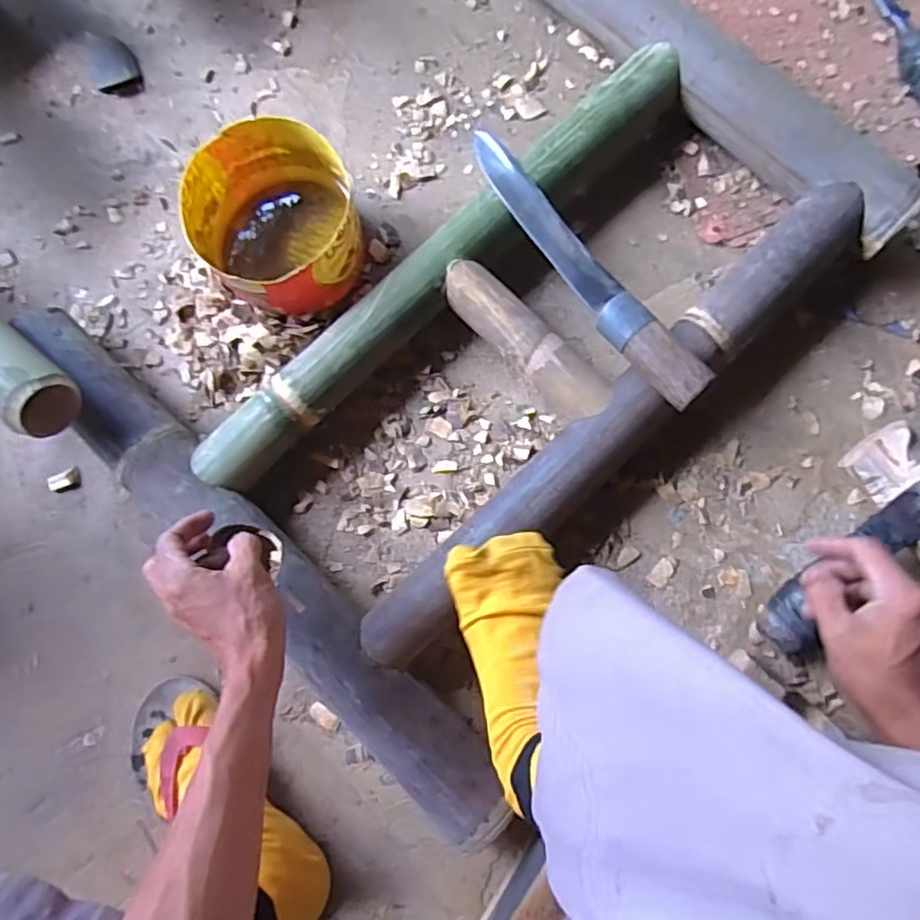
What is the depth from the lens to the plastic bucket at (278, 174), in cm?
60.7
